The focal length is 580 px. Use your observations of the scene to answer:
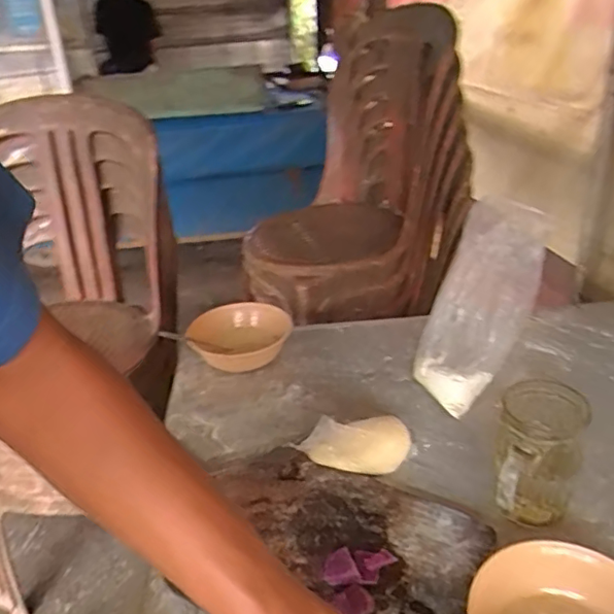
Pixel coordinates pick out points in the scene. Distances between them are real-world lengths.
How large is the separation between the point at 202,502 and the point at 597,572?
342mm

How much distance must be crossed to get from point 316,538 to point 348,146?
1.121 m

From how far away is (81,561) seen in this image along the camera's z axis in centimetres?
144.5

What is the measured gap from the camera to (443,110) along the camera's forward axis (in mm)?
1081

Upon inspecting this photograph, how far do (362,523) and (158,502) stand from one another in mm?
290

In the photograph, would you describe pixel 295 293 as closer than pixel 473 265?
No

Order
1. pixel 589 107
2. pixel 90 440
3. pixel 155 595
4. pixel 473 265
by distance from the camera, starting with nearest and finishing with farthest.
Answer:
pixel 90 440
pixel 155 595
pixel 473 265
pixel 589 107

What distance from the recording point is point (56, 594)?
1359mm

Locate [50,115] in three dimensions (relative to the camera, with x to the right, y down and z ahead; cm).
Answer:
(-51.1, -38.1, 115.7)

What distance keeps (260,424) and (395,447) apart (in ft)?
0.628

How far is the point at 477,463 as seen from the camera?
0.625m

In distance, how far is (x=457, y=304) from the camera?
748 millimetres

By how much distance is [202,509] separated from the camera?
12.77 inches

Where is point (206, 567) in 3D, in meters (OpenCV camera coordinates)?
(-0.055, 0.143, 0.318)

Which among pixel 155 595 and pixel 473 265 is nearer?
pixel 155 595

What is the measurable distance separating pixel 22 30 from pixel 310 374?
7.364ft

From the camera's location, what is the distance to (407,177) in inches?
50.14

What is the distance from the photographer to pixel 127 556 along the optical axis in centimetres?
144.8

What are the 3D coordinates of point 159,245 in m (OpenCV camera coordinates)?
(-0.305, -0.126, 1.195)

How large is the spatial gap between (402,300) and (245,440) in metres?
0.555

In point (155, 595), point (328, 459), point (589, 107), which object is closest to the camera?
point (155, 595)

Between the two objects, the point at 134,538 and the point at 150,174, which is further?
the point at 150,174

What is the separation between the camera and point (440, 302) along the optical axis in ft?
2.525
